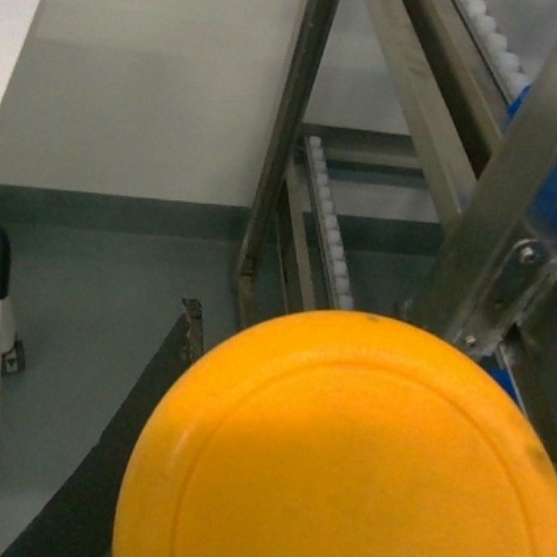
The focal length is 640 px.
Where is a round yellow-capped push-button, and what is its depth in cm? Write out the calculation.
Position in the image: (341, 439)
Edges: (141, 433), (535, 433)
Size in pixels = 535 - 141 = 394 px
Actual size: about 4.1 cm
Distance from the camera = focal length * actual size / size in pixels = 640 * 4.1 / 394 = 6.7 cm
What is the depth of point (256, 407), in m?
0.066
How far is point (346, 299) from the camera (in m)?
1.066
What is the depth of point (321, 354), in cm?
6.8
